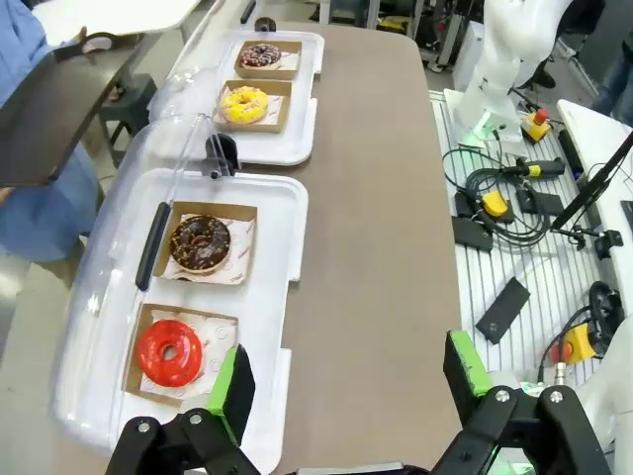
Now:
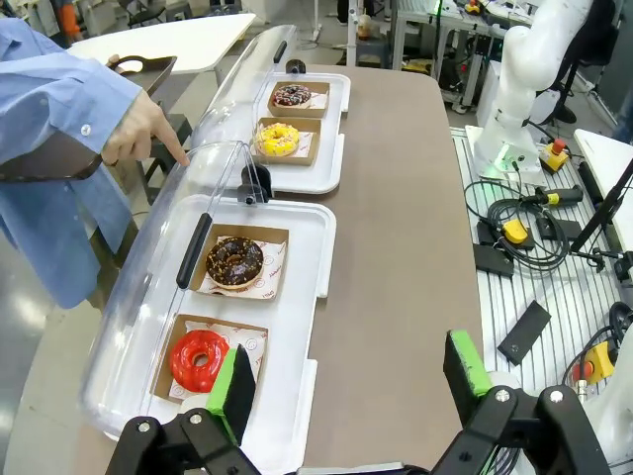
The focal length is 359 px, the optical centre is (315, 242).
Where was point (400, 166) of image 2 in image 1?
[376, 134]
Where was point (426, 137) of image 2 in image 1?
[405, 102]
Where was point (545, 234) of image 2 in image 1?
[525, 207]
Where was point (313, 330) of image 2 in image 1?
[285, 315]
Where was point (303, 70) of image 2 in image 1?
[273, 28]
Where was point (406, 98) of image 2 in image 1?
[383, 60]
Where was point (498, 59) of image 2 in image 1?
[479, 20]
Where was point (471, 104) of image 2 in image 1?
[447, 63]
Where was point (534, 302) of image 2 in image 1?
[513, 279]
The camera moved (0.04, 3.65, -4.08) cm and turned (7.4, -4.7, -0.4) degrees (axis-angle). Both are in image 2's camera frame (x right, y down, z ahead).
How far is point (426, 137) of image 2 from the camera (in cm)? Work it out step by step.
Match in image 1: (405, 102)
Lens distortion: too large to triangulate
Depth: about 79.3 cm
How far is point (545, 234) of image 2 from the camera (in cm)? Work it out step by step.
Match in image 1: (525, 207)
Lens distortion: too large to triangulate
Depth: about 78.8 cm
